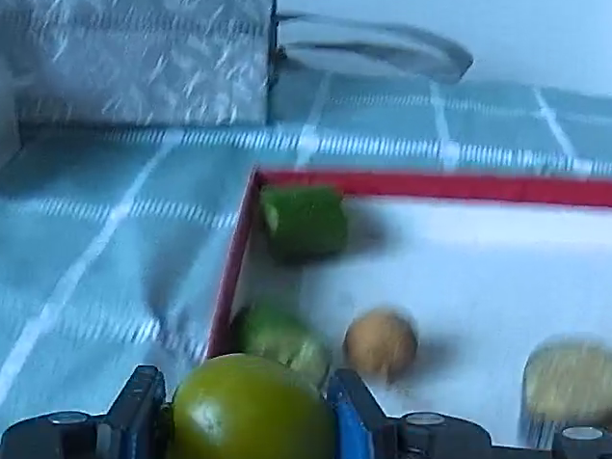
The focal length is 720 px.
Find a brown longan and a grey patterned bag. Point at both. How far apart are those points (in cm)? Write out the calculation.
Brown longan: pixel (381, 343), depth ≈ 25.0 cm
Grey patterned bag: pixel (118, 42), depth ≈ 47.6 cm
Difference across the image ≈ 21.0 cm
Depth difference = 47.6 − 25.0 = 22.6 cm
Straight-line distance = √(difference across the image² + depth difference²) = √(21.0² + 22.6²) = 30.9 cm
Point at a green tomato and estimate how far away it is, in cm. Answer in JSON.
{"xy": [250, 433], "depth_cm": 12.3}
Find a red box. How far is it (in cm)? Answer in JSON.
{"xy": [542, 185], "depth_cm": 34.6}
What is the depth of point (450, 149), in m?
0.46
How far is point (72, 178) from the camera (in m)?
0.42
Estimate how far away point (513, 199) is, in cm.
35.1
